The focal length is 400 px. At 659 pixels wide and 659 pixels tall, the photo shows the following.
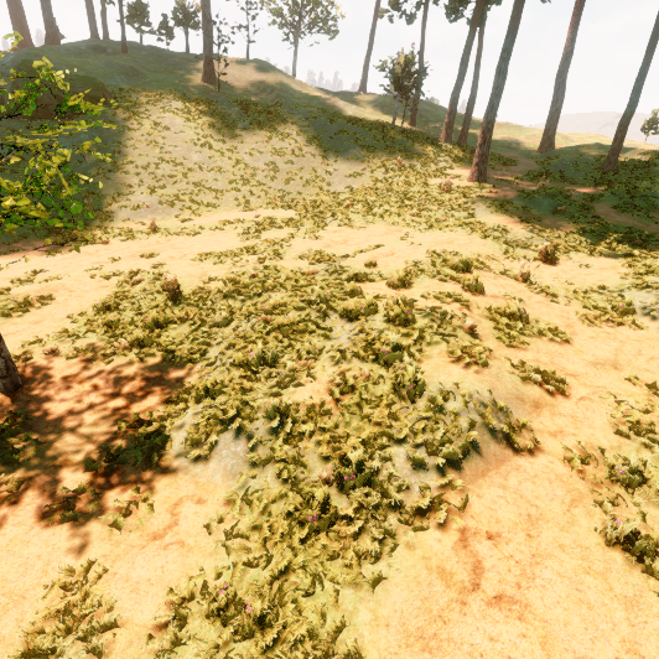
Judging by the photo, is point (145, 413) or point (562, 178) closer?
point (145, 413)

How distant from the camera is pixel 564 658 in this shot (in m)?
4.23

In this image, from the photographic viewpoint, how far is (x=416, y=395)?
7.39 meters

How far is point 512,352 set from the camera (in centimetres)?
896

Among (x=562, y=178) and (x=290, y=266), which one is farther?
(x=562, y=178)

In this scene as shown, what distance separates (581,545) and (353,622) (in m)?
3.13

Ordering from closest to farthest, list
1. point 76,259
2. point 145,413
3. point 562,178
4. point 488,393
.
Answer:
point 488,393, point 145,413, point 76,259, point 562,178

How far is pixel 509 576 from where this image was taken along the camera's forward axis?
16.2 feet

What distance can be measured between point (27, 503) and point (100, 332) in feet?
18.6

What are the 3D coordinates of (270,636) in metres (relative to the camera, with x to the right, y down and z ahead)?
(-0.64, 3.35, 4.50)

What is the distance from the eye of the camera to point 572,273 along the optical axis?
1362 centimetres

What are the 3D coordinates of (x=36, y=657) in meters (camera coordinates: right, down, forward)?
(-3.21, 3.58, 4.52)

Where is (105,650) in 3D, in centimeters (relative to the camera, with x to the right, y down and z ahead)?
(-247, 354, 455)

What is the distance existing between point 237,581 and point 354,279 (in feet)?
29.0

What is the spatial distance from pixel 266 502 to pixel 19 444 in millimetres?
5258

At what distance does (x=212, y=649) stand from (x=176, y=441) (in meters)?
3.75

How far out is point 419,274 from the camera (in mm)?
12417

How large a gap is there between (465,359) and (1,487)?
28.3 feet

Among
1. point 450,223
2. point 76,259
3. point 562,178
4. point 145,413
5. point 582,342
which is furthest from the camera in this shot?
point 562,178

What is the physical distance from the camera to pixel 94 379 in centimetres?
957

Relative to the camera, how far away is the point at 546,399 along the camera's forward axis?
7.80 m

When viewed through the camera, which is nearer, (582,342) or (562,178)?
(582,342)

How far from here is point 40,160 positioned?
271 inches
